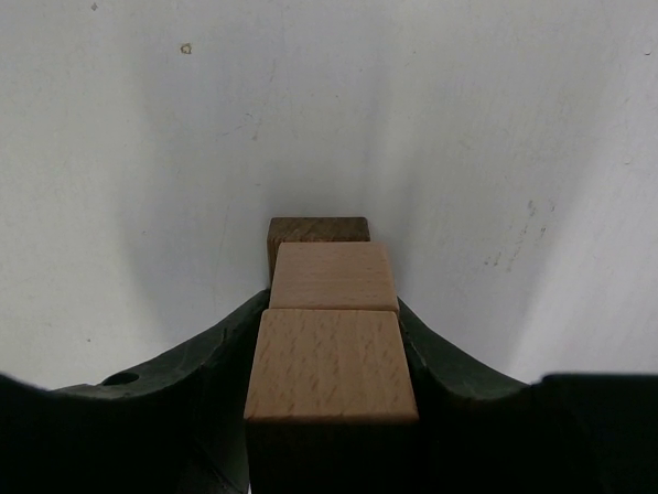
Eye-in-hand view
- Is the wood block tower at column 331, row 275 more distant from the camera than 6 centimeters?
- Yes.
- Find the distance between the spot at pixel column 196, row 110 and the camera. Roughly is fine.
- ~12 centimeters.
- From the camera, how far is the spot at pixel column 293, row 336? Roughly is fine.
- ~9 centimeters.
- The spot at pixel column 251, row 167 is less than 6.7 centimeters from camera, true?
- No.
